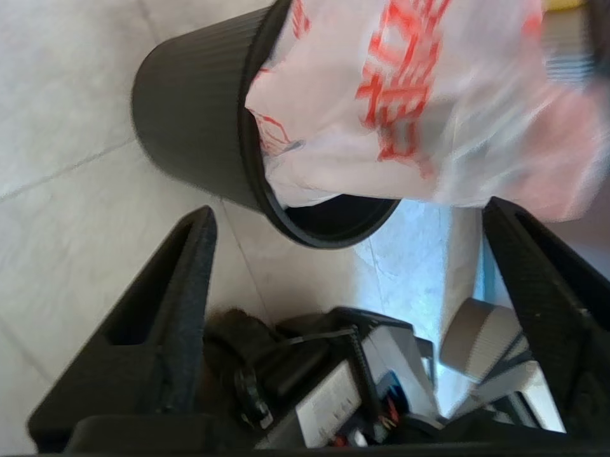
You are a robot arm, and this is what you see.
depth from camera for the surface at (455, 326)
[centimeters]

123.7 centimeters, roughly.

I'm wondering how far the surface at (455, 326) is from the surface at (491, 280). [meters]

Best guess: 0.217 meters.

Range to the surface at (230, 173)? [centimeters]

About 35.0 centimeters.

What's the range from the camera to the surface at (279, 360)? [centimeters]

49.6 centimeters or so.

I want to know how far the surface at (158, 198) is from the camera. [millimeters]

Maybe 536 millimeters.

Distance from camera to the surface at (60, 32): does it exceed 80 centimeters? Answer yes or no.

No

